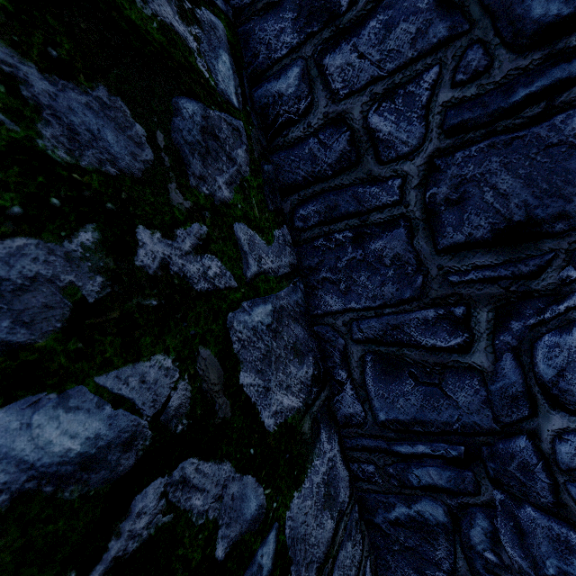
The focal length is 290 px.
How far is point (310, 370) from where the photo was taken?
189 cm

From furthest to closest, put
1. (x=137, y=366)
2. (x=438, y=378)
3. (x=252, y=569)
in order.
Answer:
(x=438, y=378)
(x=252, y=569)
(x=137, y=366)

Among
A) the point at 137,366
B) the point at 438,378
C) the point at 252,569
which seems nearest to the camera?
the point at 137,366

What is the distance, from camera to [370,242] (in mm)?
1761

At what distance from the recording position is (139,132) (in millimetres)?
1122

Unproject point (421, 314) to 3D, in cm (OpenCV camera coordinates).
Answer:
(79, 16, 170)

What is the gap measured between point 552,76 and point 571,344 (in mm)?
1189

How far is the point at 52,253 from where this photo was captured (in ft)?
2.64

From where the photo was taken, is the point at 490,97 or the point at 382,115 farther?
the point at 382,115

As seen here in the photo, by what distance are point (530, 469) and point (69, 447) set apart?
2012 mm

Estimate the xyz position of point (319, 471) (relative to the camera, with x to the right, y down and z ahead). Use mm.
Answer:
(196, 1122, 1764)

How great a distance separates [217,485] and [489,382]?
4.86 ft

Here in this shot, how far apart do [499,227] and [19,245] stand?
1.90 meters

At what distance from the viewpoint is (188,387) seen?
1094 millimetres

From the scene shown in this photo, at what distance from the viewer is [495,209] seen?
56.6 inches

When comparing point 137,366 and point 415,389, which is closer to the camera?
point 137,366

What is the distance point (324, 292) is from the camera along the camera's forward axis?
1.97 meters

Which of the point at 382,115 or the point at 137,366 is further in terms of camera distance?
the point at 382,115

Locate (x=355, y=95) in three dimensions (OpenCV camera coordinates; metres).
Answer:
(0.39, -1.10, 1.65)

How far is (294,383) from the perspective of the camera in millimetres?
1711

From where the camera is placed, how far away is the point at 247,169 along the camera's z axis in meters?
1.72

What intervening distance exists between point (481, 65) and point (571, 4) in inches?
13.1

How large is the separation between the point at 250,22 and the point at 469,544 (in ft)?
11.8
